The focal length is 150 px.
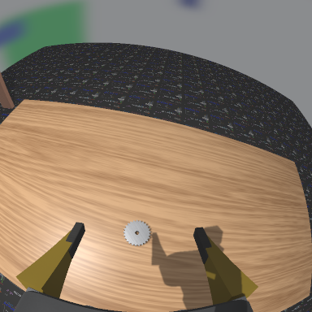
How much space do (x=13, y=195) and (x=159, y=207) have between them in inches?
15.25

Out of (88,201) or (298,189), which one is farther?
(298,189)

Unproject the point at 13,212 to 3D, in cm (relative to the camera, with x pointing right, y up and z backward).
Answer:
(-35.1, -14.4, -24.8)

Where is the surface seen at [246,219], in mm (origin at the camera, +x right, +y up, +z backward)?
(253, -171, -353)

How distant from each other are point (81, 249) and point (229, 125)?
2.007 meters

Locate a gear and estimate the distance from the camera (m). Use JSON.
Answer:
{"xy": [138, 228], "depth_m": 0.293}

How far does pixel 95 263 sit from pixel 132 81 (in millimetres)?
2271

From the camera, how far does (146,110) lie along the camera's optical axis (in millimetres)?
1702

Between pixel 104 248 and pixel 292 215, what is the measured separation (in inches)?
24.09

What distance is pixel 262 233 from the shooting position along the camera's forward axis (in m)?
0.330

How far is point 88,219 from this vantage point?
293 millimetres

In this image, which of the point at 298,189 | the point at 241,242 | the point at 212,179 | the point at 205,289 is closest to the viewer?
the point at 205,289

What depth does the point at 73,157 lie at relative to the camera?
37.6 centimetres

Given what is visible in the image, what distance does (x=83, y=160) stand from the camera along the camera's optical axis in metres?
0.378

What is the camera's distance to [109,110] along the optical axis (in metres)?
0.511

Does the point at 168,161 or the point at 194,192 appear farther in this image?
the point at 168,161

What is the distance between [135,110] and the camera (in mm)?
1672

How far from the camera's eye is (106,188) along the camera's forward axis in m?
0.345
